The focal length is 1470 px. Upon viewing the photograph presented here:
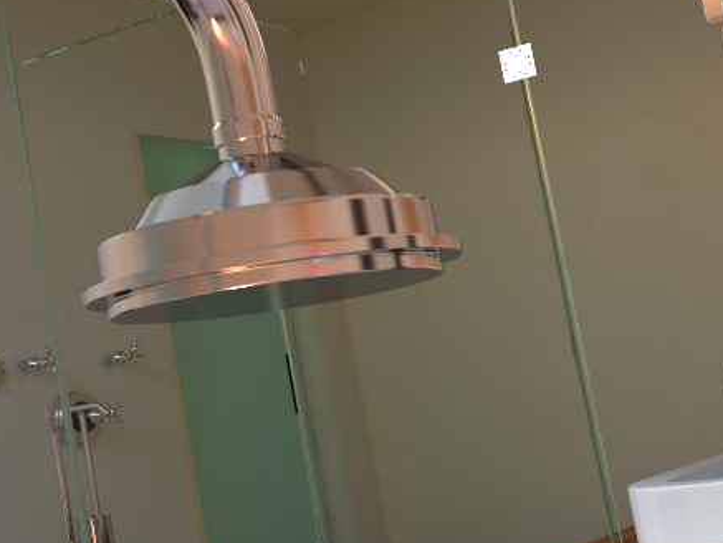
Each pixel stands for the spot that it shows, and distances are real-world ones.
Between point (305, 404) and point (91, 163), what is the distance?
84cm

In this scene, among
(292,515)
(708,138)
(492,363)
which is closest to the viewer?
(708,138)

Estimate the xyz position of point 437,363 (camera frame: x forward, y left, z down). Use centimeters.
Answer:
(306, -16, 19)

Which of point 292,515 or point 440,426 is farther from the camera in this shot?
point 292,515

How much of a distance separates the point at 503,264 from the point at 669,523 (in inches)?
45.2

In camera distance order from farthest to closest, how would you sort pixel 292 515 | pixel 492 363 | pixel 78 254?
pixel 78 254, pixel 292 515, pixel 492 363

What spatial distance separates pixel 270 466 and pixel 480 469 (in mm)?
528

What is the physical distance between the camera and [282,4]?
10.7ft

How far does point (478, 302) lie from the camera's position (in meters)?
3.00

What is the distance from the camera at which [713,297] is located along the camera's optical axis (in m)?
2.75

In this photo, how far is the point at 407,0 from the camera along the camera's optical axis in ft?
10.2

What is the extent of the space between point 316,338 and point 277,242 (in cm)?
297

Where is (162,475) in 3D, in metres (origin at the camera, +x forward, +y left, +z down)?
(3.45, 0.47, 0.48)

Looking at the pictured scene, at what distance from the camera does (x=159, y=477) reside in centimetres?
345

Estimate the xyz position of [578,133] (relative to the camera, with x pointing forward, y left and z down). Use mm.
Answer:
(2894, -426, -272)

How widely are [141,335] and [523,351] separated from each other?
3.27ft

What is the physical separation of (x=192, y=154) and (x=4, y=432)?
0.91m

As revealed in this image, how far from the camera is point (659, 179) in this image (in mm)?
2803

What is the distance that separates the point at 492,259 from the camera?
9.80ft

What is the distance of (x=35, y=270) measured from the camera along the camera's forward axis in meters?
3.66

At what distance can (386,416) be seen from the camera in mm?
3123

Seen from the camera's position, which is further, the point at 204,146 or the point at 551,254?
the point at 204,146
